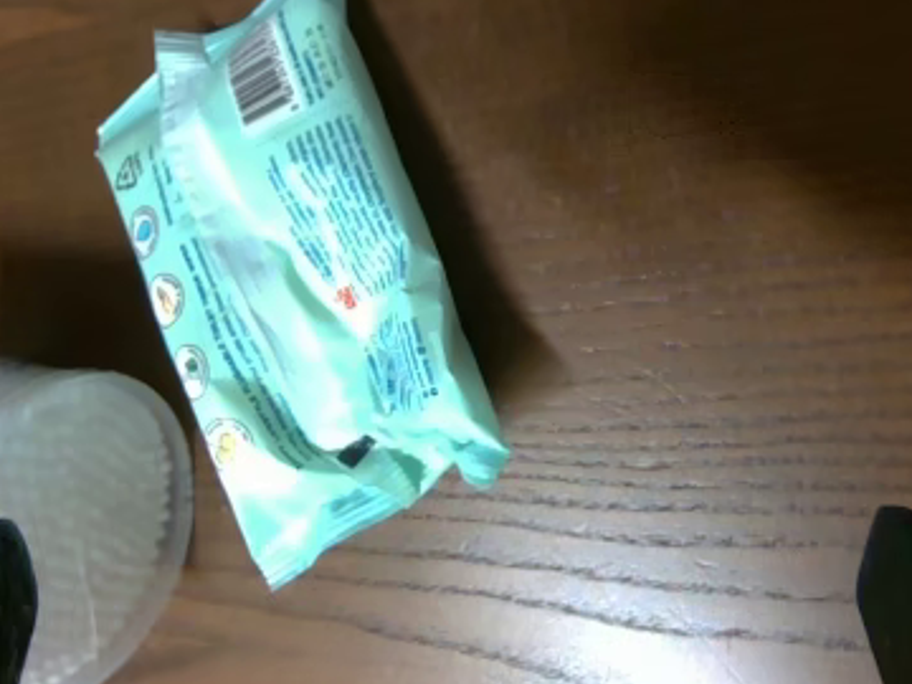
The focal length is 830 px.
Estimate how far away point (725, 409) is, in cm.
17.4
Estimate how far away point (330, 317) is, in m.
0.19
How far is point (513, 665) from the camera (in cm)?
19.6
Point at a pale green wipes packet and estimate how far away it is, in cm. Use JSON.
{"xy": [249, 155], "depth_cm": 18.6}
